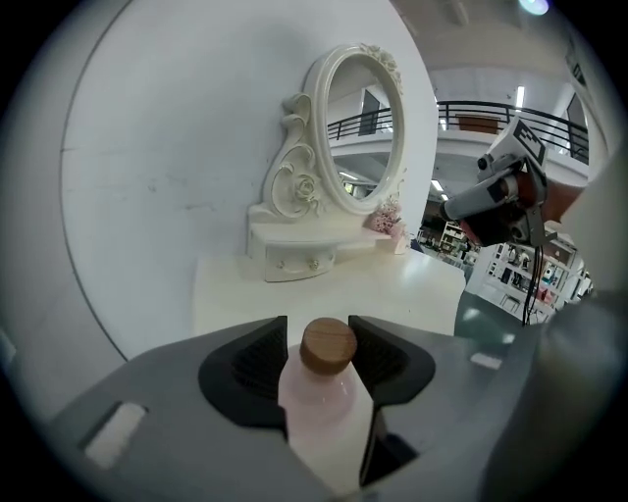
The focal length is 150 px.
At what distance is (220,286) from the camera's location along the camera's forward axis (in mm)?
239

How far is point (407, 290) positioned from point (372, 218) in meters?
0.319

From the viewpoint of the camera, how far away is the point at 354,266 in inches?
16.80

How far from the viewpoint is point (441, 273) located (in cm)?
51.2

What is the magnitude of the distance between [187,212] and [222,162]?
0.426 ft

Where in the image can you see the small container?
[319,397]

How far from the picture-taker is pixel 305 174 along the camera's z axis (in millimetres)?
349

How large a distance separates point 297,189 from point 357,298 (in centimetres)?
28.3

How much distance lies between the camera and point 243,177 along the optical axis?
0.980ft

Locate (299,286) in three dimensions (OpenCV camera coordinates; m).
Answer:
(-0.032, 0.076, 0.289)

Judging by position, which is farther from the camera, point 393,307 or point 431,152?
point 431,152

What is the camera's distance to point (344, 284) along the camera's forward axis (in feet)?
1.076

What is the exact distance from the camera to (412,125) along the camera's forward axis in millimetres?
548

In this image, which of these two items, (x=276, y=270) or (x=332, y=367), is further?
(x=276, y=270)

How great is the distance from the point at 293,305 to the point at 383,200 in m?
0.560

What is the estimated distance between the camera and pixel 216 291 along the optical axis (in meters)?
0.226

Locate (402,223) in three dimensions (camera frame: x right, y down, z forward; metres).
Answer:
(0.322, -0.096, 0.499)

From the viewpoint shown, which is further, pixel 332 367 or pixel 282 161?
pixel 282 161
